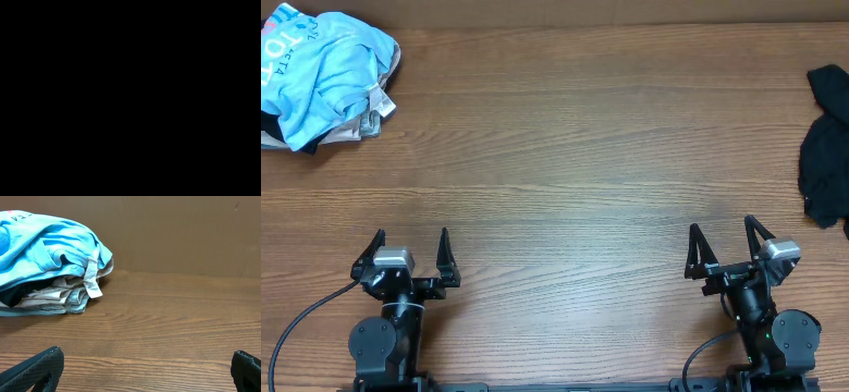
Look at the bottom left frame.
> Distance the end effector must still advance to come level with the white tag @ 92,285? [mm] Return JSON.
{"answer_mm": 318}
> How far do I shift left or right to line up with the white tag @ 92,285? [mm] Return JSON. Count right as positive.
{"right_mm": -135}
